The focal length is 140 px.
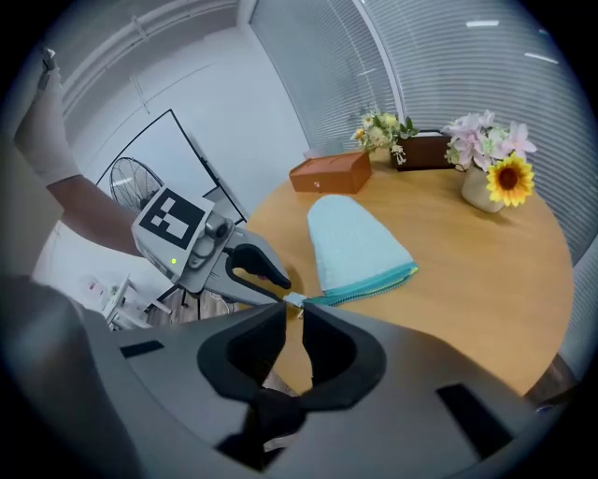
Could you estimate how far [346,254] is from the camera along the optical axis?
8.30 inches

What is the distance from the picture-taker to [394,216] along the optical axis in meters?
0.259

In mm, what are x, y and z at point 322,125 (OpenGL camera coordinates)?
(243, 1083, -1169)

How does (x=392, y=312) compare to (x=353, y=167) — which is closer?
(x=392, y=312)

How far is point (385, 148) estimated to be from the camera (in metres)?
0.329

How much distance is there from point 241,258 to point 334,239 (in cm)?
14.8

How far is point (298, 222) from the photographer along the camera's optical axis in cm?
38.0

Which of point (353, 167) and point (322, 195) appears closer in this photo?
point (353, 167)

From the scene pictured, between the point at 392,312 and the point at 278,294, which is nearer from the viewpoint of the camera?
the point at 392,312

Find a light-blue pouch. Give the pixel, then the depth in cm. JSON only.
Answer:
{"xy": [356, 246], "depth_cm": 21.2}

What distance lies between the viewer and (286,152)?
1.603m

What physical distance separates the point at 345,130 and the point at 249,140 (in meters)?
1.058

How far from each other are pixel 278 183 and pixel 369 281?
1807 millimetres

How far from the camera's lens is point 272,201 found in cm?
57.1

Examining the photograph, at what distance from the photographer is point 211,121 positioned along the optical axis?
1.154 meters

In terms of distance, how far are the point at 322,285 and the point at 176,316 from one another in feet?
7.496

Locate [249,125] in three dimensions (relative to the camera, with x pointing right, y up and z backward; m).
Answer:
(-0.546, 1.256, -1.321)

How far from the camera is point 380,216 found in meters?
0.276
